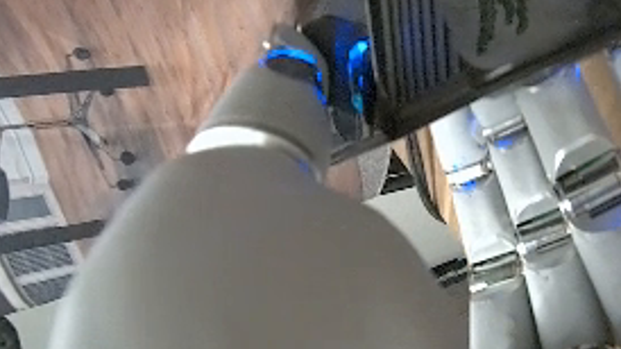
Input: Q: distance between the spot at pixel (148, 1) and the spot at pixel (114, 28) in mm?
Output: 33mm
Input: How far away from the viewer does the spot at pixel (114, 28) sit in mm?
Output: 460mm
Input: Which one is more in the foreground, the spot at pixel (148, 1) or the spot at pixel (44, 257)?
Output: the spot at pixel (148, 1)
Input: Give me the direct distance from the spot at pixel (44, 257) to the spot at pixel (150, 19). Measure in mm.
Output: 219mm
